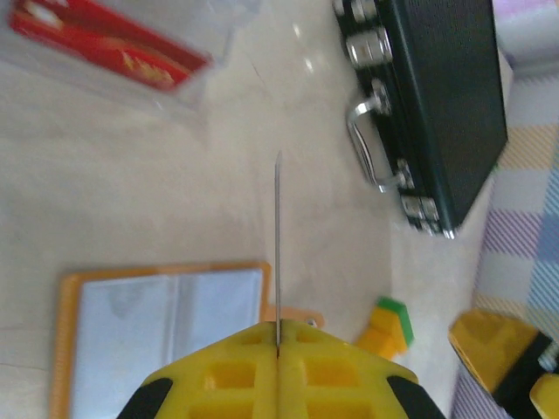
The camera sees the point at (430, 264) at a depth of 52 centimetres.
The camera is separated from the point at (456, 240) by 58 centimetres.
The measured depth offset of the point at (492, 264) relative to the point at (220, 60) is 44 centimetres.
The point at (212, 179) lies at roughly 26 centimetres from the camera.
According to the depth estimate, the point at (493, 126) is 45 centimetres from the camera.
